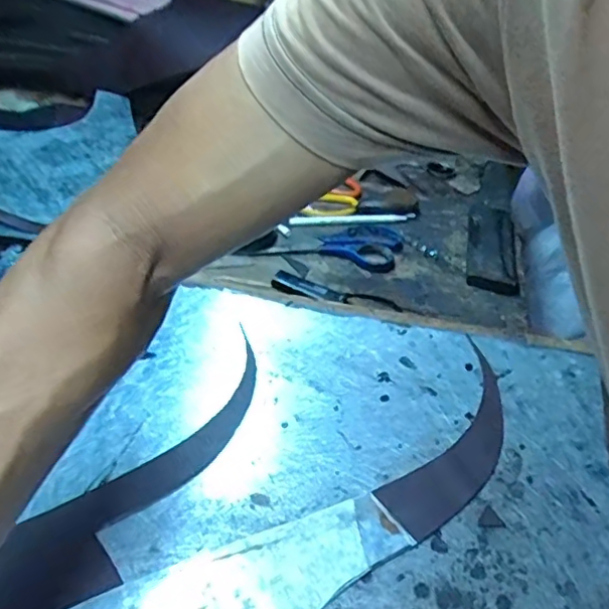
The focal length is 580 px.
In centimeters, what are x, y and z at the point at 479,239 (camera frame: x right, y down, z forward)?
(20.8, -7.8, 68.6)

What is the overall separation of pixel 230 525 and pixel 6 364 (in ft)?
0.673

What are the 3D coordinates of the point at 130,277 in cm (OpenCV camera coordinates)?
(-8.4, -1.3, 28.2)

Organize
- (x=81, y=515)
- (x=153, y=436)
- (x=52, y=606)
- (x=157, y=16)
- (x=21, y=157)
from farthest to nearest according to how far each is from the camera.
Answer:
1. (x=157, y=16)
2. (x=21, y=157)
3. (x=153, y=436)
4. (x=81, y=515)
5. (x=52, y=606)

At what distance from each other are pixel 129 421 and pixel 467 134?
0.329m

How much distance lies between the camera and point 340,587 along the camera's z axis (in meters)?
0.371

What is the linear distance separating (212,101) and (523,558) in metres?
0.348

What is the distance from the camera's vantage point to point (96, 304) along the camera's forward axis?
0.893 ft

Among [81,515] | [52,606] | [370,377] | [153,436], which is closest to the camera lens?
[52,606]

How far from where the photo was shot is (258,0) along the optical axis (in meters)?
1.100

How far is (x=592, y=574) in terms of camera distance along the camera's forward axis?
0.383m

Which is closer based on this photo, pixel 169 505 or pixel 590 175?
pixel 590 175

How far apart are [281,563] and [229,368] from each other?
0.169 metres

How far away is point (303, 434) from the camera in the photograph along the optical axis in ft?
1.486

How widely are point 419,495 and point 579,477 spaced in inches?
4.81

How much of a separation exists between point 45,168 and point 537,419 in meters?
0.570

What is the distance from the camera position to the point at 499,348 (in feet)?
1.700

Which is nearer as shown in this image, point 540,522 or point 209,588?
point 209,588

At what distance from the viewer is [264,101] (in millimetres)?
254

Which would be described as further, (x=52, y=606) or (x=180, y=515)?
(x=180, y=515)

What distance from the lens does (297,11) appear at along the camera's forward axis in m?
0.236

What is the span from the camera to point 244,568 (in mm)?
376

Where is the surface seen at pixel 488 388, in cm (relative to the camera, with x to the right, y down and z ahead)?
(15.6, 7.1, 49.0)
